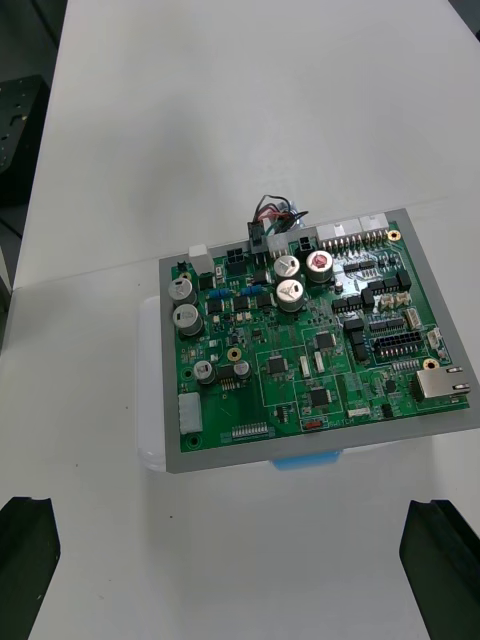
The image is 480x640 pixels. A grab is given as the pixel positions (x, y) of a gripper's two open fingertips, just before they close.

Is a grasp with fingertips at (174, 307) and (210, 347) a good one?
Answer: No

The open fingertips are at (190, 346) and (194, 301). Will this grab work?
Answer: No

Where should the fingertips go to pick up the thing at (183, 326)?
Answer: [[157, 330], [224, 316]]

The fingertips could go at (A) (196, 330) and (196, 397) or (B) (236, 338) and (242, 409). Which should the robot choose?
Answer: B

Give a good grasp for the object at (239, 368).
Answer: [[228, 341], [230, 408]]

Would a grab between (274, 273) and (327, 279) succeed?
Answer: No

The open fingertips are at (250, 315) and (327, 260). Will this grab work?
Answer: No

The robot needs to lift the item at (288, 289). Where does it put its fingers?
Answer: [[280, 324], [286, 252]]

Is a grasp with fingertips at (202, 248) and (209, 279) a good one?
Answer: Yes

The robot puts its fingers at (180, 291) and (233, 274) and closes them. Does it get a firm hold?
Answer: No

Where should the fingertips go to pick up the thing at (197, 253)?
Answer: [[182, 265], [228, 264]]

